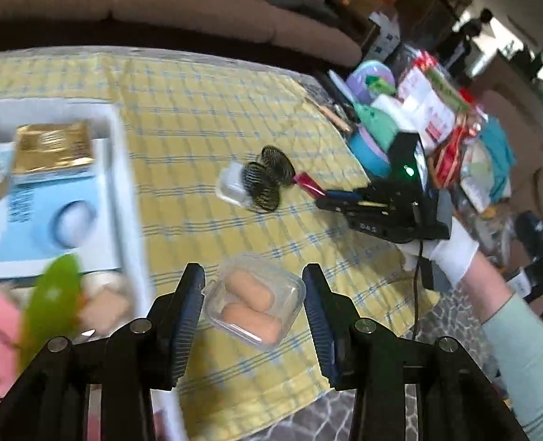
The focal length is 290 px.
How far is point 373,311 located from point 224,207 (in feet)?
0.75

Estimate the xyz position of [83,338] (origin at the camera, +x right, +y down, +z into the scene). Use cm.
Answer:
(-11.6, 7.7, 14.1)

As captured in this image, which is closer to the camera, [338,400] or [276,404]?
[276,404]

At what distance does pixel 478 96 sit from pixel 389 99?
55.62 inches

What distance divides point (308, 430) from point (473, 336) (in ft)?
1.36

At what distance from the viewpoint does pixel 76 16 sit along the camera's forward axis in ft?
1.79

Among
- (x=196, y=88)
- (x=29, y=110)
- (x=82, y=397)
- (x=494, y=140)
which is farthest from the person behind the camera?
(x=494, y=140)

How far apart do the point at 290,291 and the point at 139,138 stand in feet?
0.91

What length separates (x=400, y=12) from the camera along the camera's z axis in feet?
5.75

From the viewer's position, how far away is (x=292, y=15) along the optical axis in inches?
41.88

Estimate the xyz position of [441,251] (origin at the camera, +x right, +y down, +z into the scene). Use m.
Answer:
(0.210, 0.041, 0.307)

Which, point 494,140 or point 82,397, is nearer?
point 82,397

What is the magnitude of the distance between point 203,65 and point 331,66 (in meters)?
1.06

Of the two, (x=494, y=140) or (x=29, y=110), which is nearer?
(x=29, y=110)

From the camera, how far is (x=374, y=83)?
25.56 inches

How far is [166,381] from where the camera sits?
0.214 feet

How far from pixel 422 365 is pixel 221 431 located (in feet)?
0.64

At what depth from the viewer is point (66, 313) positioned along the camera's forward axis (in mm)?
145

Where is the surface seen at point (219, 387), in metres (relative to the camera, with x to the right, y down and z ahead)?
(-0.041, 0.141, 0.209)

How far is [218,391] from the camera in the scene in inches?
8.10

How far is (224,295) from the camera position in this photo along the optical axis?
115 millimetres

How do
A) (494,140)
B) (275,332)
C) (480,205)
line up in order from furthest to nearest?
(494,140)
(480,205)
(275,332)

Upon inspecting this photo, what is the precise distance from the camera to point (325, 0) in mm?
1399
